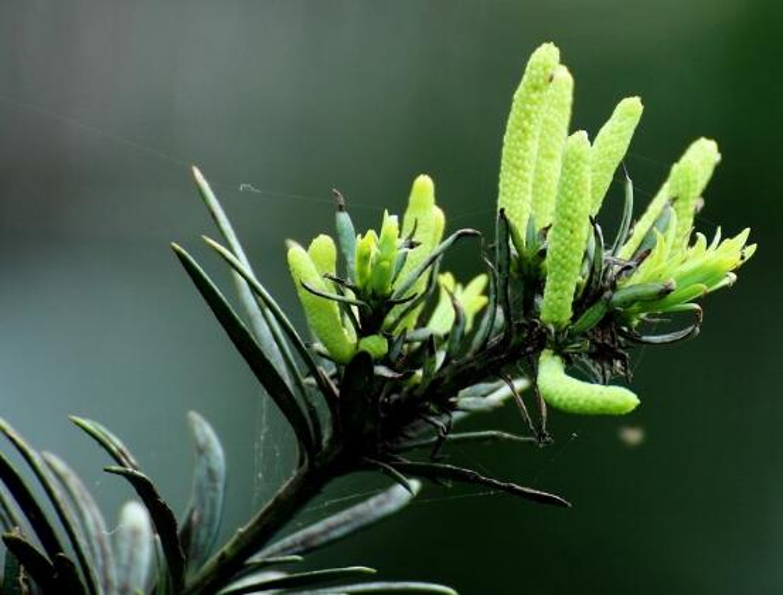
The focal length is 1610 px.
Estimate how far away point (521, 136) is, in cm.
26.0
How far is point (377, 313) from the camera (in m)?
0.267
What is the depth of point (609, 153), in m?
0.256
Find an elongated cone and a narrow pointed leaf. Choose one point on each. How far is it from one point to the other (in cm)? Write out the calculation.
Elongated cone: pixel (568, 233), depth ≈ 24.4 cm
Narrow pointed leaf: pixel (241, 286), depth ≈ 28.8 cm
Gap across the image ≈ 5.4 cm
Depth gap = 28.8 - 24.4 = 4.4 cm
Distance = √(gap across the image² + depth gap²) = √(5.4² + 4.4²) = 7.0 cm
